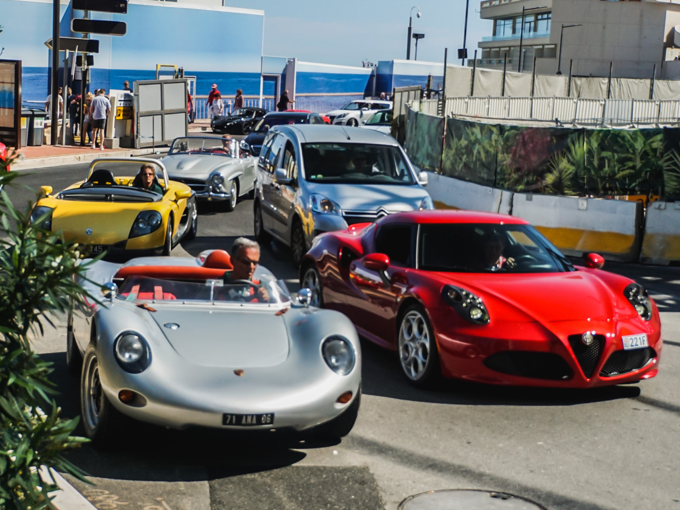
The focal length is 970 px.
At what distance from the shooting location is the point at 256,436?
6.48 meters

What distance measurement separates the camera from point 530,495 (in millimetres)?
5521

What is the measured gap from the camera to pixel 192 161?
1889 centimetres

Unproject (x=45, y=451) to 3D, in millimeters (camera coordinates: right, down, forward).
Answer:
(-1056, 706, 3478)

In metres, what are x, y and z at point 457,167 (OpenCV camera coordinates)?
(2.21, -1.64, 18.16)

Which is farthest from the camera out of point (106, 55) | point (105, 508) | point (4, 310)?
point (106, 55)

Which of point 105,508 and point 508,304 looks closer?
point 105,508

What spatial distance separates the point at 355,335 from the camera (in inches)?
257

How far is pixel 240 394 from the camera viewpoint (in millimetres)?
5809

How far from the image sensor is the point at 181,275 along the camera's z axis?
23.8ft

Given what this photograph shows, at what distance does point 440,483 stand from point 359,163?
8.78 meters

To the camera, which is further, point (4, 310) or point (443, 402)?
point (443, 402)

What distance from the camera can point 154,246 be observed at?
12.6 meters

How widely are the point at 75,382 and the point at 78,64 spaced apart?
1260 inches

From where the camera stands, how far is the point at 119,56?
52.3 metres

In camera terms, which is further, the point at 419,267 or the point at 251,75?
the point at 251,75

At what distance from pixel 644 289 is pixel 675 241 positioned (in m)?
6.81

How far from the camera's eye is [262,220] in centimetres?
1514

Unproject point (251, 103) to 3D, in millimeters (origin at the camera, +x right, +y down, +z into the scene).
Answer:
(-5142, -8790, 56134)

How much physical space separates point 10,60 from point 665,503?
1037 inches

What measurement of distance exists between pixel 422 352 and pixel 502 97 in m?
31.4

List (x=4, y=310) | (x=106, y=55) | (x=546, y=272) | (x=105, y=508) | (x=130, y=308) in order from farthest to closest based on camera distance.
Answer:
(x=106, y=55)
(x=546, y=272)
(x=130, y=308)
(x=105, y=508)
(x=4, y=310)

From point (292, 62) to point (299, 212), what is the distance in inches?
1871
